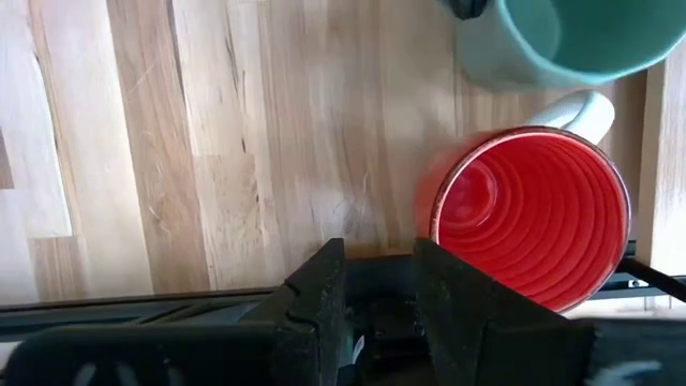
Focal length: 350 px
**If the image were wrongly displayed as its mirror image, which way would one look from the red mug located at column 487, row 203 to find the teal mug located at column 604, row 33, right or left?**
left

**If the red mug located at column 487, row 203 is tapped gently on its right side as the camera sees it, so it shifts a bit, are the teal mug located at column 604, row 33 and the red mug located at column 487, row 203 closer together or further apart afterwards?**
further apart

